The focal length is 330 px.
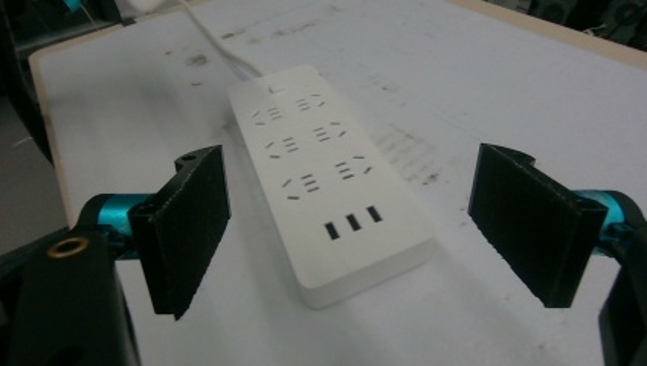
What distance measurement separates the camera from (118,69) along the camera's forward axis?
1.354 feet

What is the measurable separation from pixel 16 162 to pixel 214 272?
5.967 ft

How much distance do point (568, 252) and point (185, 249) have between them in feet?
0.295

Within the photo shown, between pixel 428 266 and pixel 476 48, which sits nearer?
pixel 428 266

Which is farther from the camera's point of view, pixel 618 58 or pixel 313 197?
pixel 618 58

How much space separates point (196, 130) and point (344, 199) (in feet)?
0.601

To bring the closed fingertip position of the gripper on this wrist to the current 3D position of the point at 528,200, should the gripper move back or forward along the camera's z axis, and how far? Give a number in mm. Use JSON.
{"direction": "back", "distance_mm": 27}

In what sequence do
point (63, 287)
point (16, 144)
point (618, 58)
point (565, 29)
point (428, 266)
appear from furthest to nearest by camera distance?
point (16, 144), point (565, 29), point (618, 58), point (428, 266), point (63, 287)

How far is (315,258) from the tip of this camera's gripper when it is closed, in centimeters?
8.3

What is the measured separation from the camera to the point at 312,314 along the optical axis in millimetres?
195

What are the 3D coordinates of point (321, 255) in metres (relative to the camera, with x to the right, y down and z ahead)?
(-0.001, 0.041, 0.187)

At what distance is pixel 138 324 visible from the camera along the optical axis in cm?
19.9

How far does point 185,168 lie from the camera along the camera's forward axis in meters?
0.094

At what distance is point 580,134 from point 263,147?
261mm

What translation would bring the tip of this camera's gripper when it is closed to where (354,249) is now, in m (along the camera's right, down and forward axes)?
(0.009, 0.031, 0.075)

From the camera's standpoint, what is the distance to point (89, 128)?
335mm

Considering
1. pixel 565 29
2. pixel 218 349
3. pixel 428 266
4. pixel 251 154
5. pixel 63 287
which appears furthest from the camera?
pixel 565 29

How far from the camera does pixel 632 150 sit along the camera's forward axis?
25.9cm

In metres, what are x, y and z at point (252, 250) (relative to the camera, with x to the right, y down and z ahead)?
(-0.048, 0.047, 0.227)

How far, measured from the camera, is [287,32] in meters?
0.439

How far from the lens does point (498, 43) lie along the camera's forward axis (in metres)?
0.379

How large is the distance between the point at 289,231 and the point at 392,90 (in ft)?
0.668

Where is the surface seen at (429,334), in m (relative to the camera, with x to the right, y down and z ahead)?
(0.059, 0.084, 0.183)

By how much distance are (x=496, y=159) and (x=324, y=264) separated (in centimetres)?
11.1

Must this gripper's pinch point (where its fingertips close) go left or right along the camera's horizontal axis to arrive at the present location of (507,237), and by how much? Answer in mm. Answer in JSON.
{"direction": "right", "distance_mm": 44}

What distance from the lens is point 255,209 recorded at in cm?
24.9
